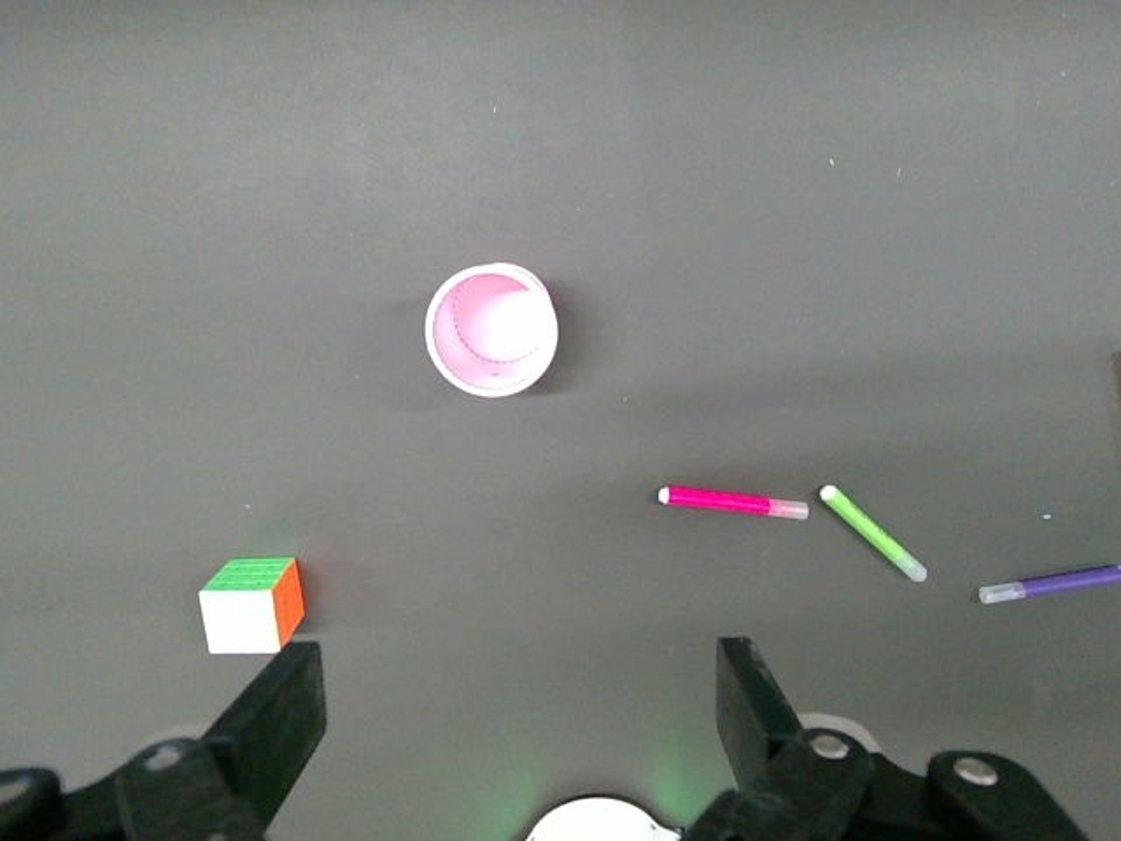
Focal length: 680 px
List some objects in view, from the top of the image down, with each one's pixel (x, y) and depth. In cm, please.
1. pink cup: [493, 332], 55.8 cm
2. green marker: [829, 494], 59.6 cm
3. pink marker: [671, 496], 59.5 cm
4. purple marker: [1086, 577], 62.3 cm
5. rubik's cube: [251, 605], 56.6 cm

